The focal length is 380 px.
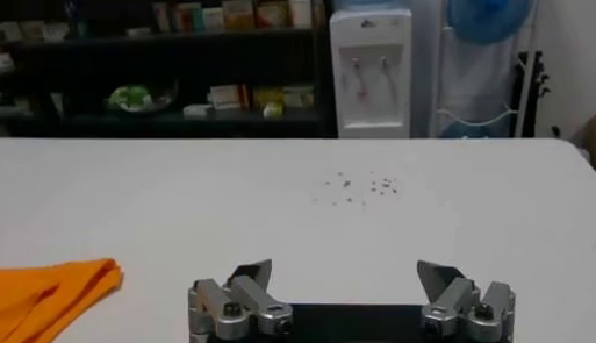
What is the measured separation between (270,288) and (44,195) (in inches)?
17.74

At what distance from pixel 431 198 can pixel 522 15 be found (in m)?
1.040

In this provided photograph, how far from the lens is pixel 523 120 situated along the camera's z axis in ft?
5.104

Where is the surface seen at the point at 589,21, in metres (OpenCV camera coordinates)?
(1.201, -0.618, 1.477)

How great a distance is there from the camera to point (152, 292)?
15.88 inches

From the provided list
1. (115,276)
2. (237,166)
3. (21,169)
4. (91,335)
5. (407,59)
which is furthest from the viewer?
(407,59)

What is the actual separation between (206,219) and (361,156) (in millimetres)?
260

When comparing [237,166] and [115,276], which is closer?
[115,276]

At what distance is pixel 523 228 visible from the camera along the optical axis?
405mm

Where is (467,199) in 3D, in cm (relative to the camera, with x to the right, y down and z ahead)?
(21.6, 3.5, 46.8)

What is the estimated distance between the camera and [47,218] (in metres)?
0.567

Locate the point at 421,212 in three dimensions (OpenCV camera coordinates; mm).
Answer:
(153, 50, 460)

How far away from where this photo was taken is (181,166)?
0.659 m

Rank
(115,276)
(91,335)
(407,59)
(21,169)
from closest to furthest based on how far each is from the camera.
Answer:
(91,335) < (115,276) < (21,169) < (407,59)

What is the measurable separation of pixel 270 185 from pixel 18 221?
0.361 metres

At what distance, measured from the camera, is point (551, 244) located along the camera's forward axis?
1.238ft

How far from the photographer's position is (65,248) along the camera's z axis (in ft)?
1.619

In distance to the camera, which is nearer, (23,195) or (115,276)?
(115,276)

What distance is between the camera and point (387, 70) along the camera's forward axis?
4.718ft

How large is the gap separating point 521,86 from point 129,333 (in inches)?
66.49

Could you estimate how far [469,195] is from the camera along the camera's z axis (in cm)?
47.5

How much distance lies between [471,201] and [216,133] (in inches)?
63.58

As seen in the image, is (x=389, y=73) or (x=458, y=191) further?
(x=389, y=73)
